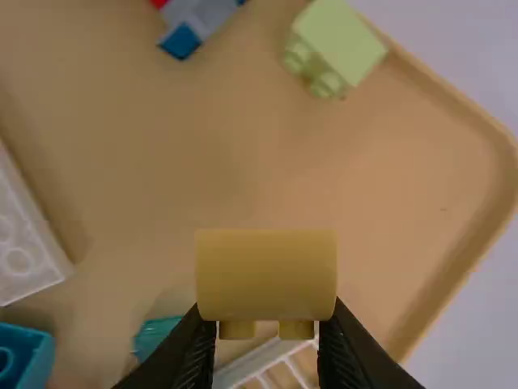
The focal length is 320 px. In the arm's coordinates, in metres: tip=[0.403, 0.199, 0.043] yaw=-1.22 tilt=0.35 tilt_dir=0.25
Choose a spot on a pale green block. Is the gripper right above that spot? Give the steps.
Pale green block: pixel (337, 46)
Where the gripper would land: (267, 312)
Error right in the picture ≈ 0.027 m
Error up in the picture ≈ 0.087 m
Picture right, in the arm's axes = (cos(yaw), sin(yaw)) = (cos(-1.22), sin(-1.22)) = (0.344, -0.939)
Picture up, in the arm's axes = (-sin(yaw), cos(yaw)) = (0.939, 0.344)
Move = error right × picture right + error up × picture up = 0.027 × (0.344, -0.939) + 0.087 × (0.939, 0.344) = (0.091, 0.005) m
Goal = tip + move = (0.403, 0.199) + (0.091, 0.005) = (0.494, 0.204) m
Length of the move = √(0.091² + 0.005²) = 0.091 m
Lined up (within 0.02 m)? 0.091 ≥ 0.02, so no
